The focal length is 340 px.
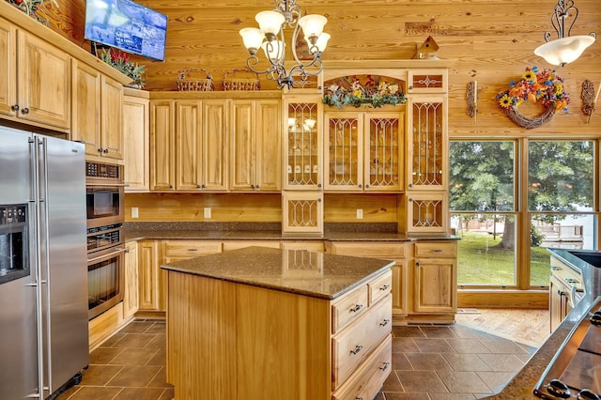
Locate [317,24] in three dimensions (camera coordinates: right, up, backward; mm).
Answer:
(108, 1091, -2107)

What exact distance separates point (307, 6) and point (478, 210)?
3.27 metres

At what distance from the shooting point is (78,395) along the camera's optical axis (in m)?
2.28

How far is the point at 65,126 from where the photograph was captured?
2.55m

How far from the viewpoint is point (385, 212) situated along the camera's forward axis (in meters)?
4.13

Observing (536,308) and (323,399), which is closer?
(323,399)

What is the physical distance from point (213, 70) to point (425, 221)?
3.11 m

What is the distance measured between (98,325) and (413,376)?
2597mm

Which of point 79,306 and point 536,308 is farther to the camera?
point 536,308

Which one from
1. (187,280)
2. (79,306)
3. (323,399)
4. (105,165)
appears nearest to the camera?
(323,399)

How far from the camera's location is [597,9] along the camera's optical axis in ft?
13.1

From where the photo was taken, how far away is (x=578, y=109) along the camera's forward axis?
400 centimetres

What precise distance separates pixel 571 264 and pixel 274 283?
1.94 meters

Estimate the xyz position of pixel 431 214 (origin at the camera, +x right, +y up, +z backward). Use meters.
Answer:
(1.45, -0.16, -3.74)

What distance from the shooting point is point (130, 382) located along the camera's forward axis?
7.98ft

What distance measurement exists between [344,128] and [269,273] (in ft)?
7.95

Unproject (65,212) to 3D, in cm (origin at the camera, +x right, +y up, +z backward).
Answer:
(-156, -8, -224)

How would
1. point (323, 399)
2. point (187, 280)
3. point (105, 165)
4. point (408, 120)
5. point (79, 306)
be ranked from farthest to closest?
point (408, 120) > point (105, 165) > point (79, 306) > point (187, 280) > point (323, 399)

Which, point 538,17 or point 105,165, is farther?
point 538,17

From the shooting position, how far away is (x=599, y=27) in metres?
4.03

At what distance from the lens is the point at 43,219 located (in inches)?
81.1

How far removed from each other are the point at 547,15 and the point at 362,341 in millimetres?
4490

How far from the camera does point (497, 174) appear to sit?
4.14m
